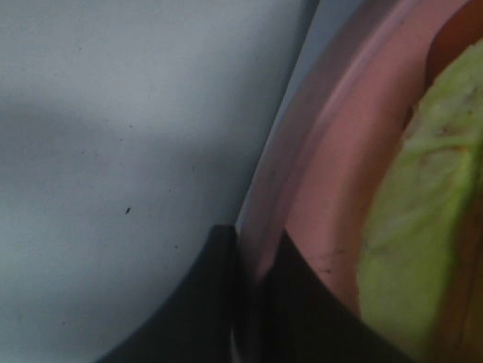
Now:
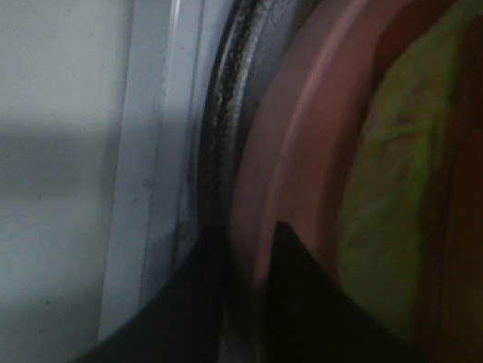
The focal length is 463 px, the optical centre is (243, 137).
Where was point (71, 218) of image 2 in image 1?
[207, 190]
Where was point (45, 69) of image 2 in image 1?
[221, 78]
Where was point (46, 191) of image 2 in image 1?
[197, 165]
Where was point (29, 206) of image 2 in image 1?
[184, 173]
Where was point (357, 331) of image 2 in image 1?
on the gripper
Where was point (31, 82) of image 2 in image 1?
[210, 86]
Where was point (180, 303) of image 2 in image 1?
on the gripper
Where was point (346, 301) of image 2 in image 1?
on the gripper
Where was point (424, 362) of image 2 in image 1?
on the gripper
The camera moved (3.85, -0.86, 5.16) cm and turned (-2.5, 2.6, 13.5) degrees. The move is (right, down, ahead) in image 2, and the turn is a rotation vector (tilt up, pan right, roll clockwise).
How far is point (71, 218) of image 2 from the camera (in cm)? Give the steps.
In image 1: (207, 190)
Lens distortion: small
With the camera's turn undone = (207, 190) rotated by (2.5, -2.6, -13.5) degrees = (197, 179)
Parallax in x = 197 - 71 = 126 px
Pixels from centre = 197 - 243 = -46 px
Depth = (focal length * move right - pixels from centre * move ahead) / parallax = (463 * 3.85 - (-46) * 5.16) / 126 = (1782.55 - (-237.36)) / 126 = 2019.91 / 126 = 16.0 cm
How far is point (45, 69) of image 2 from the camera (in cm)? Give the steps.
In image 1: (221, 78)
Lens distortion: small
With the camera's turn undone = (221, 78) rotated by (2.5, -2.6, -13.5) degrees = (184, 67)
Parallax in x = 184 - 45 = 139 px
Pixels from centre = 184 - 243 = -59 px
Depth = (focal length * move right - pixels from centre * move ahead) / parallax = (463 * 3.85 - (-59) * 5.16) / 139 = (1782.55 - (-304.44)) / 139 = 2086.99 / 139 = 15.0 cm
